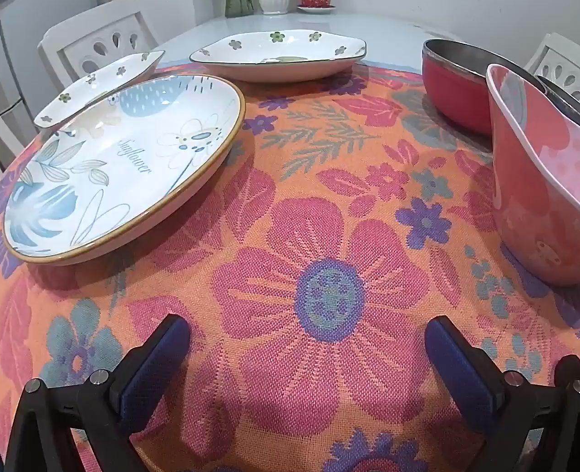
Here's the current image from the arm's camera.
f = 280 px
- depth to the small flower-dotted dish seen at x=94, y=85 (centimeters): 29.6
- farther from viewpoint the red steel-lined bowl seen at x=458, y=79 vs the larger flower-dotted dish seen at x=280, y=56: larger flower-dotted dish
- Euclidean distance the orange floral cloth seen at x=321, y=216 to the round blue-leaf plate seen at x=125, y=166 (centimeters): 14.4
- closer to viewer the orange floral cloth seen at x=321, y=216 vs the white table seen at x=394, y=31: orange floral cloth
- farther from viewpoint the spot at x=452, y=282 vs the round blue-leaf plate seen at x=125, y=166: round blue-leaf plate seen at x=125, y=166
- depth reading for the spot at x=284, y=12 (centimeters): 63.8
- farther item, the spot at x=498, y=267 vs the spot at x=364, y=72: spot at x=364, y=72
